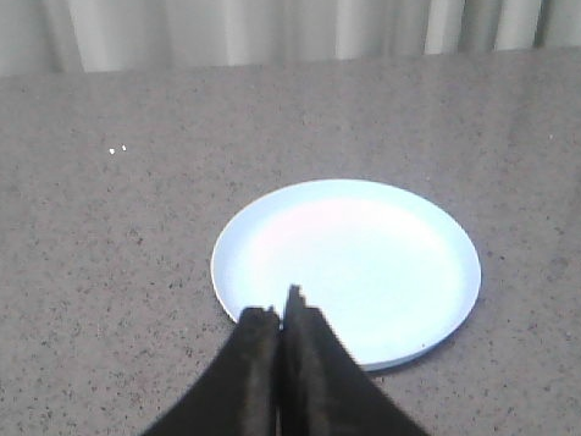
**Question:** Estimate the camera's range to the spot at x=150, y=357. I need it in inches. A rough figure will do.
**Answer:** Around 15 inches.

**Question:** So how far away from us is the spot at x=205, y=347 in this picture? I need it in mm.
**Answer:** Around 386 millimetres.

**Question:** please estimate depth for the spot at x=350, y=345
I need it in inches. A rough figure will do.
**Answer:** Around 15 inches.

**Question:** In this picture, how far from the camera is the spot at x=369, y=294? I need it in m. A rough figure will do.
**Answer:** Around 0.42 metres.

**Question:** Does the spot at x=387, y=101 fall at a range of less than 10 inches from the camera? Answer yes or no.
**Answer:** No.

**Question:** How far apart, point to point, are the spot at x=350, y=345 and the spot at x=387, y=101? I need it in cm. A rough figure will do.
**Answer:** Around 32 centimetres.

